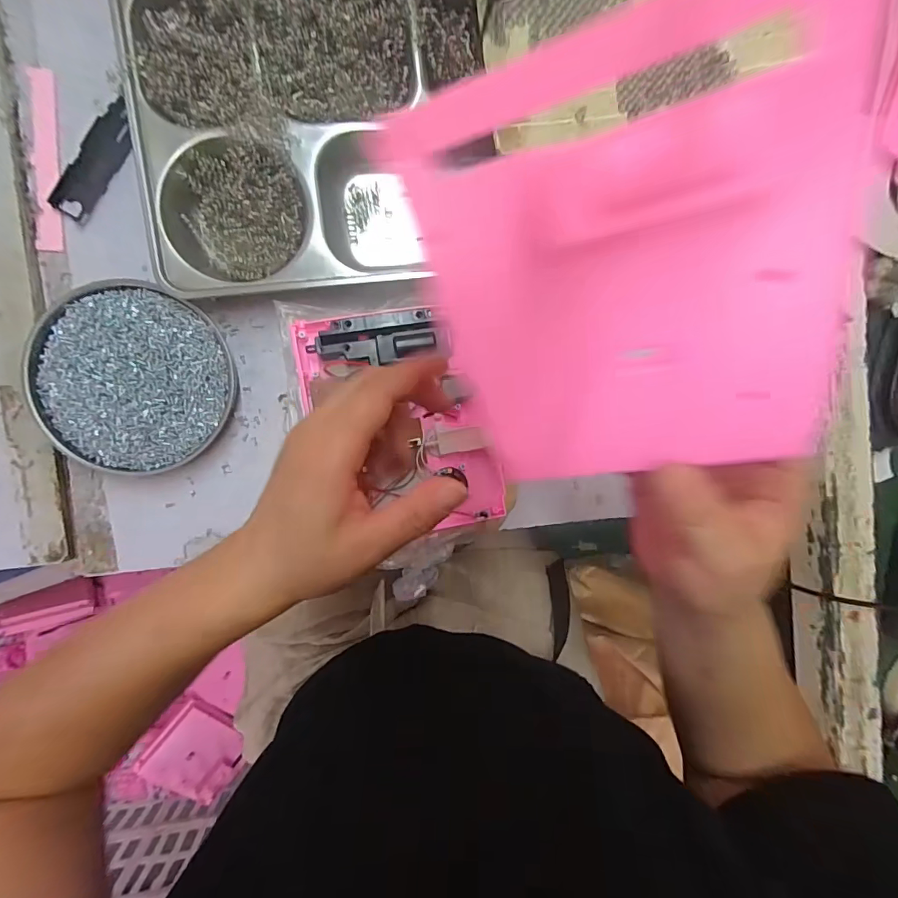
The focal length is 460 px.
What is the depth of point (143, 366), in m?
0.32
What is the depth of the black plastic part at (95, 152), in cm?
33.4
